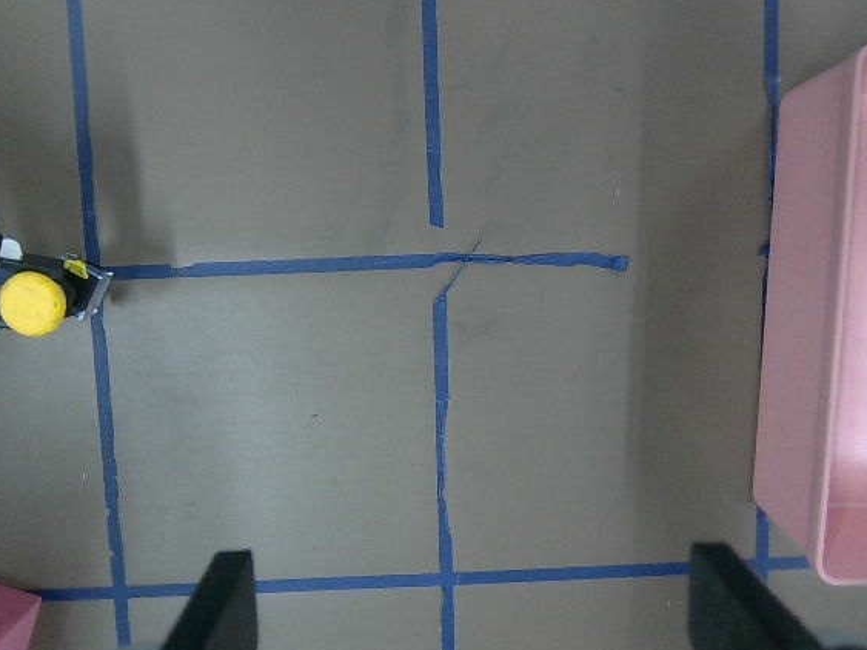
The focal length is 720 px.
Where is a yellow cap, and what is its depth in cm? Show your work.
Location: (33, 299)
Edge pixels: (18, 331), (46, 276)
Size in the image = √((46 - 18)² + (331 - 276)²) = 62 px
Actual size ≈ 3.6 cm
Depth = focal length · actual size / size in the image = 720 · 3.6 / 62 = 41.8 cm
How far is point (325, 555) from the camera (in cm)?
52.8
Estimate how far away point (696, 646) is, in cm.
14.3
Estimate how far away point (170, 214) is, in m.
0.500
